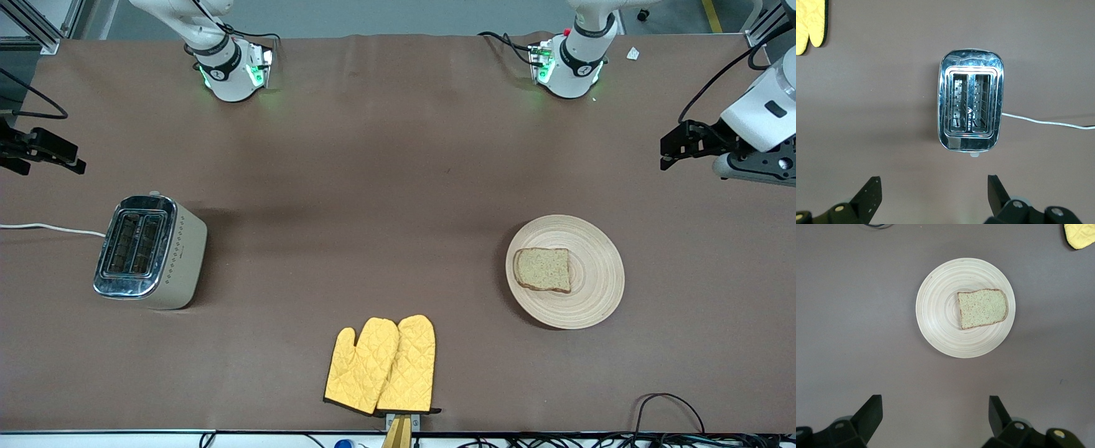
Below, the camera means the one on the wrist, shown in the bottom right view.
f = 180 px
what correction lines the end effector up with the toast at x=983, y=309? horizontal and vertical
A rough figure will do. Use a full sentence.
To face the toast at x=983, y=309 head-on, the hand should translate 12 cm to the right and 12 cm up.

By how much should the gripper move forward to bring its tips level with the plate at x=935, y=312? A rough figure will do. Use a full sentence.
Measured along the approach axis, the fingertips are short of the plate at x=935, y=312 by 42 cm.

Should the arm shift up or down, in the image from its camera, to be aimed at the plate at x=935, y=312? Use a full sentence.
Seen from the hand camera, aiming at the plate at x=935, y=312 calls for a shift up.

